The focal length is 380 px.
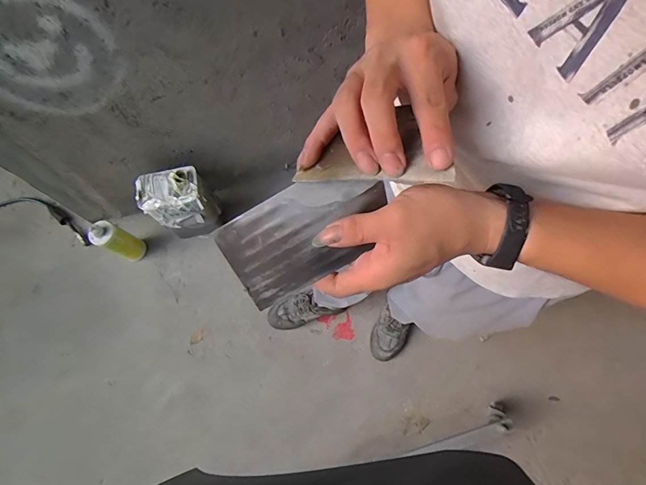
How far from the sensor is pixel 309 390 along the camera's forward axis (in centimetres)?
118.2

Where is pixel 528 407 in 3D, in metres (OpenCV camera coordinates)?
(0.611, 0.491, 1.118)

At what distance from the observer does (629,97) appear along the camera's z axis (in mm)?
195

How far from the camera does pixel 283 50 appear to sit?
0.956 m

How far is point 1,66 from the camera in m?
0.742

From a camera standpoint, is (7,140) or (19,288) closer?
(7,140)

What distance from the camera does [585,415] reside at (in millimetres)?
1110

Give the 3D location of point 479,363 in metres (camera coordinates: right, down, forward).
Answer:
(0.482, 0.372, 1.156)

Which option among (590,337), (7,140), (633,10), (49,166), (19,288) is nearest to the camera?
(633,10)

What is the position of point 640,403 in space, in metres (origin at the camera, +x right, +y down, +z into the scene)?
(0.932, 0.474, 1.106)

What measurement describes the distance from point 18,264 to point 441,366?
1437mm

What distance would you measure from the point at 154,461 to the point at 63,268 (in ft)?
2.334

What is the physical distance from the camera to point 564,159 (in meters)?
0.231

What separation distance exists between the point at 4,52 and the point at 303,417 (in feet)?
3.732

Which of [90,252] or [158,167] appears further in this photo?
[90,252]

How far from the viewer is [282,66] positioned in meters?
0.996

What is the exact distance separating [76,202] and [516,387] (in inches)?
59.08

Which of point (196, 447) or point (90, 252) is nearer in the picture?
point (196, 447)

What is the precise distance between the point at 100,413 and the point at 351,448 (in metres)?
0.759

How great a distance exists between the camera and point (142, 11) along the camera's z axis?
30.01 inches

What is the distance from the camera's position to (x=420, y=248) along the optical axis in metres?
0.247

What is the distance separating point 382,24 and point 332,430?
110.3 centimetres

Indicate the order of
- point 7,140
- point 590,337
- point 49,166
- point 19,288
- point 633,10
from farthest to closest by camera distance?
point 19,288 > point 590,337 > point 49,166 > point 7,140 > point 633,10
